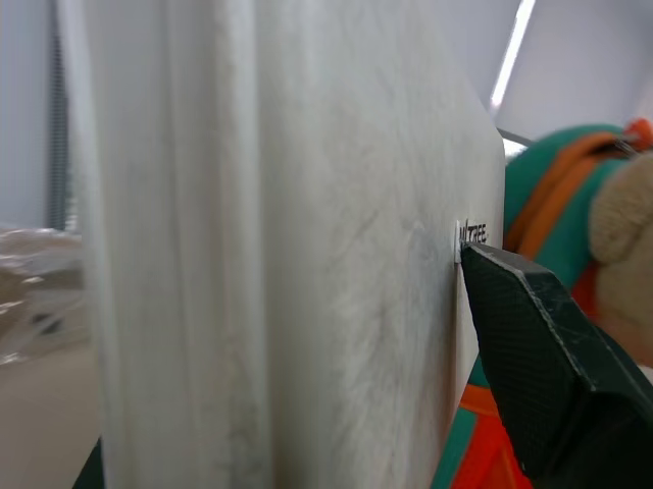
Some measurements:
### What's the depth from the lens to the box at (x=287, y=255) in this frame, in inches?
Roughly 2.0 in from the viewpoint.

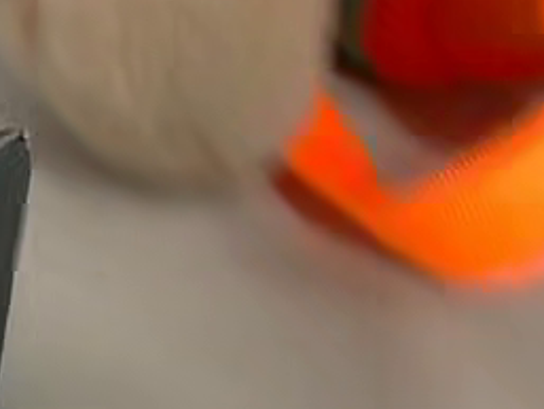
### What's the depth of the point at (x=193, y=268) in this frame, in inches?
Roughly 6.1 in from the viewpoint.

